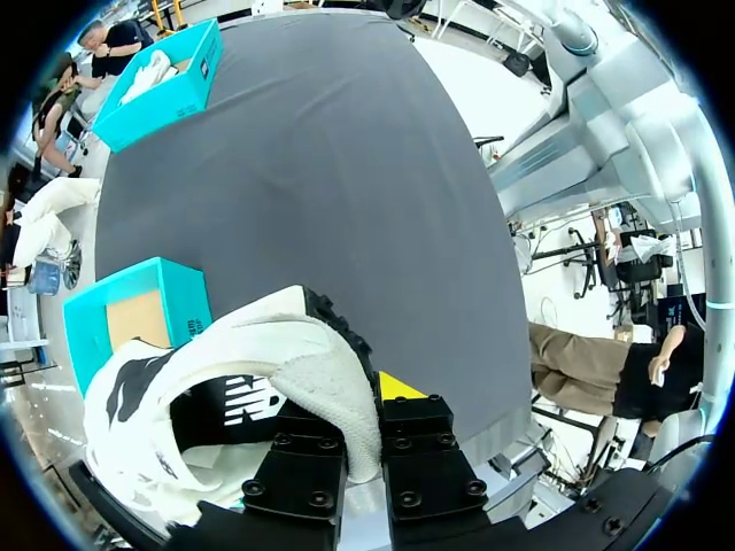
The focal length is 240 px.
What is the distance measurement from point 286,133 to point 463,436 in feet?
2.485

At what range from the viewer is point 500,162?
2.556ft

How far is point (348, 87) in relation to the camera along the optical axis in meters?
0.451

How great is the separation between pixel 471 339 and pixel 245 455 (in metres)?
0.466

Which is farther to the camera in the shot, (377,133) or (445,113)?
(445,113)

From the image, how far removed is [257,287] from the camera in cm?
37.5

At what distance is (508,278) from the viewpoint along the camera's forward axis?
0.495m

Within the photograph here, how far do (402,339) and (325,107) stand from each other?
51.3cm

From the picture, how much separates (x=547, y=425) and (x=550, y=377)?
2.475ft

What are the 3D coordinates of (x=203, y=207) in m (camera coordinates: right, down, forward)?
(-0.299, -0.137, 0.361)

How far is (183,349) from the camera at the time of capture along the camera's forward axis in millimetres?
80

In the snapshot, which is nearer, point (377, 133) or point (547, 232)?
point (377, 133)

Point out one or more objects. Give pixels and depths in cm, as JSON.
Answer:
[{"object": "box", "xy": [184, 299], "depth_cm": 26.9}]

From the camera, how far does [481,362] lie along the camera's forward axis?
460 millimetres

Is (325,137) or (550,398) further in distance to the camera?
(550,398)

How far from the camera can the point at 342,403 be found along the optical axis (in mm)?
73

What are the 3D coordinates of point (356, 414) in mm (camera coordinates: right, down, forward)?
(-3, 45, 73)

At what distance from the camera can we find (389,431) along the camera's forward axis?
0.244 feet
